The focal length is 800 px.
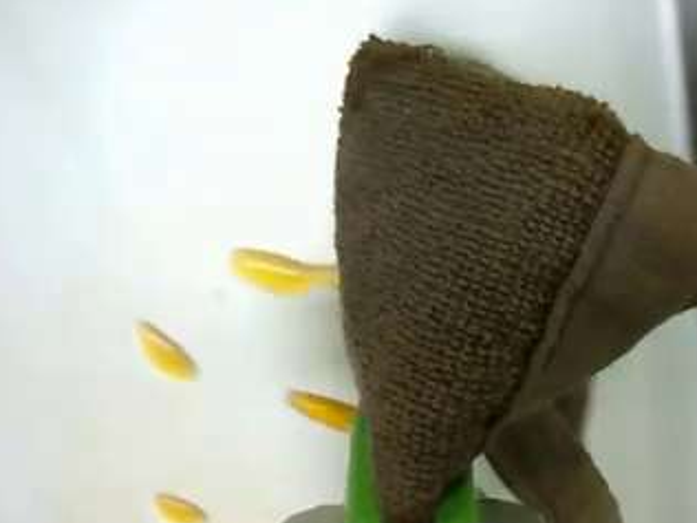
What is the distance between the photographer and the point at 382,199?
4.66 inches

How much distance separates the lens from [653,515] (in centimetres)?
23.7

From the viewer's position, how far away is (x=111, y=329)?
233 millimetres

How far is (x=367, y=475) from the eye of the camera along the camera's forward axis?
12.2 cm

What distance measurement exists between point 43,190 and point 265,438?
0.323 ft

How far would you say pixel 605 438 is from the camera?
0.753 feet

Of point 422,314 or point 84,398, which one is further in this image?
point 84,398

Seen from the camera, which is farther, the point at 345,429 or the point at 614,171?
the point at 345,429

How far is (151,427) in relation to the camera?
9.50 inches

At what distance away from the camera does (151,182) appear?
0.219m

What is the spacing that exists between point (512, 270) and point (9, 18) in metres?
0.171

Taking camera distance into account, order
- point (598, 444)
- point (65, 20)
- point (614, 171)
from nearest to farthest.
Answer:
point (614, 171), point (65, 20), point (598, 444)

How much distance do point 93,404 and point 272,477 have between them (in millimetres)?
60

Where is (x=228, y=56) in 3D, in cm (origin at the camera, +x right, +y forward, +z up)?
(-3.2, 20.7, 5.4)

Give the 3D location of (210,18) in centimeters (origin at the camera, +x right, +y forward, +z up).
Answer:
(-3.7, 20.4, 6.4)

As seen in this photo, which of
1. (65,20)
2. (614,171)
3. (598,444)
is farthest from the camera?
(598,444)

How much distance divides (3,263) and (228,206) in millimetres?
74

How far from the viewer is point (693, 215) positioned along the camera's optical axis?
4.17 inches

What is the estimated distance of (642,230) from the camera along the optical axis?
104 millimetres

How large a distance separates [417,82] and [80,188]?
13.4 cm

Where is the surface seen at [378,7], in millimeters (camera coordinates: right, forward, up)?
(7, 200, 65)

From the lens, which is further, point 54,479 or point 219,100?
point 54,479

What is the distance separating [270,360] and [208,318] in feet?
0.070
